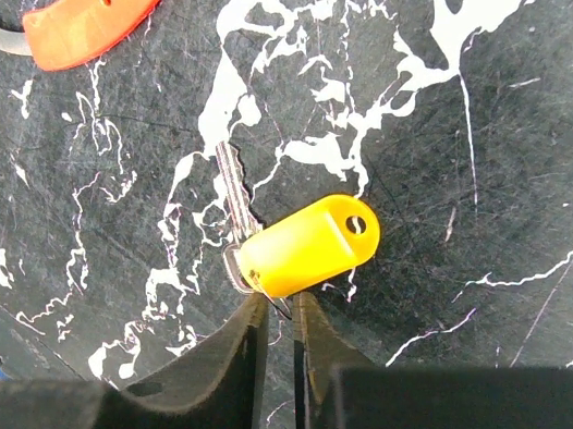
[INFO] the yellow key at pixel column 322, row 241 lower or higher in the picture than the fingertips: Higher.
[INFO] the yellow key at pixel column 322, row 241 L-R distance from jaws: 1.4 centimetres to the right.
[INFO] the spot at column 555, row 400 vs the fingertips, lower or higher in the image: Lower.
